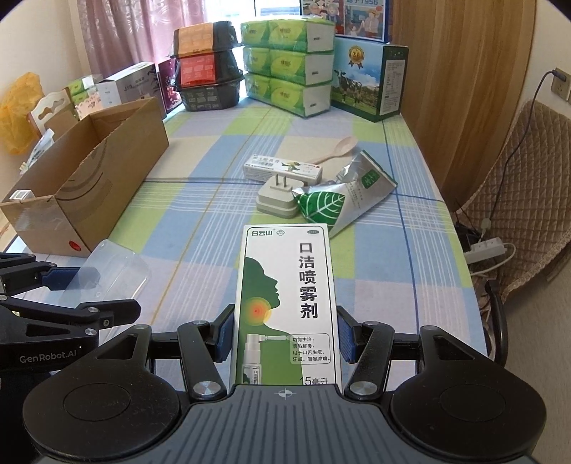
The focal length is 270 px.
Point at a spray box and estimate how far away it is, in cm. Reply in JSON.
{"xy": [285, 296], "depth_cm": 13.0}
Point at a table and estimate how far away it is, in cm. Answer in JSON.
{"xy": [200, 213], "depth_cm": 39.1}
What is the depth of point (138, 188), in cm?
44.8
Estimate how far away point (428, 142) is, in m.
0.75
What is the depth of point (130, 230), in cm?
37.6
